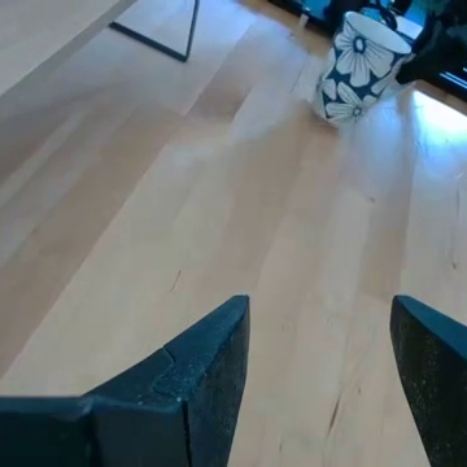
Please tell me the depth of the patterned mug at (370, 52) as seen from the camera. Approx. 465 mm
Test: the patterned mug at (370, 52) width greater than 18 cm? No
